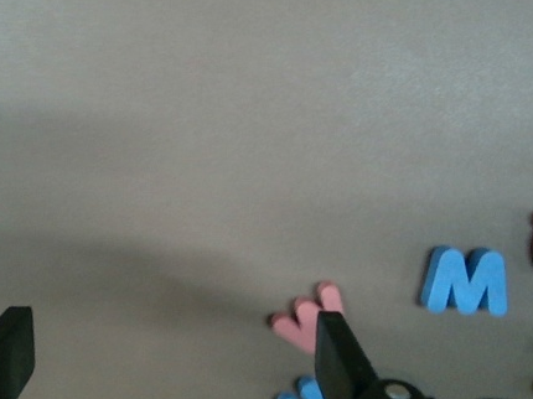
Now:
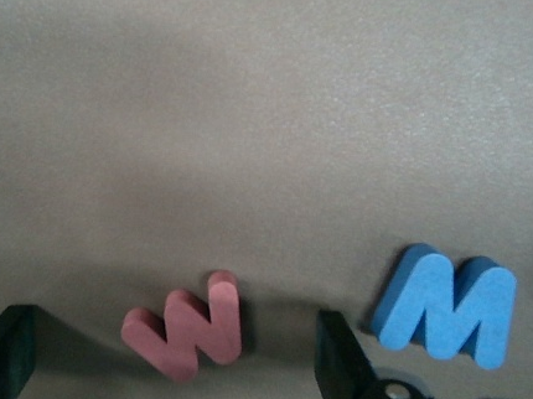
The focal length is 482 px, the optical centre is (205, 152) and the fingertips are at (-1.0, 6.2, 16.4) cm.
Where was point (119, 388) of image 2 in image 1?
[273, 364]
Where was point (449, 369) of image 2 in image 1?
[474, 320]
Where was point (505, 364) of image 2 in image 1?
[509, 311]
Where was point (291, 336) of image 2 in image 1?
[375, 313]
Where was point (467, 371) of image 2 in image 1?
[486, 319]
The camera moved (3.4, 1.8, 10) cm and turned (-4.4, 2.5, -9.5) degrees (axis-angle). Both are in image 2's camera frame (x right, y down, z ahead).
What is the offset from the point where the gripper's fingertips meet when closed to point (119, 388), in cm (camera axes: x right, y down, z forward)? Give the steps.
Same point in image 1: (273, 364)
Lens distortion: small
With the camera's turn undone = (273, 364) rotated by (4.4, -2.5, 9.5) degrees = (218, 327)
Shift in x = 218 - 119 = 99 px
Pixels from centre = 218 - 205 = 13 px
Depth = (focal length · move right - pixels from centre · move ahead) / shift = (482 · 3.4 - 13 · 10) / 99 = (1638.8 - 130) / 99 = 1508.8 / 99 = 15.2 cm
Right of the camera = (x - centre x) · depth / focal length = (119 - 205) · 15.2 / 482 = -2.7 cm
Down from the camera = (y - centre y) · depth / focal length = (388 - 152) · 15.2 / 482 = 7.4 cm
Offset = (right, down, depth) - fingertips = (-2.7, 7.4, 15.2) - (-1.0, 6.2, 16.4) = (-1.7, 1.2, -1.2) cm
Would the fingertips close on that exact spot? maybe
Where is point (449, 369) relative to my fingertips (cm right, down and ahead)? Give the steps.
Same point in image 1: (474, 320)
Lens distortion: small
With the camera's turn undone = (474, 320) rotated by (4.4, -2.5, 9.5) degrees = (414, 315)
Shift in y = 315 - 369 = -54 px
Pixels from centre = 315 - 152 = 163 px
Depth = (focal length · move down - pixels from centre · move ahead) / shift = (482 · 1.8 - 163 · 10) / (-54) = (867.6 - 1630) / (-54) = -762.4 / (-54) = 14.1 cm
Right of the camera = (x - centre x) · depth / focal length = (449 - 205) · 14.1 / 482 = 7.1 cm
Down from the camera = (y - centre y) · depth / focal length = (369 - 152) · 14.1 / 482 = 6.3 cm
Offset = (right, down, depth) - fingertips = (7.1, 6.3, 14.1) - (-1.0, 6.2, 16.4) = (8.1, 0.1, -2.3) cm
Would the fingertips close on that exact spot? no
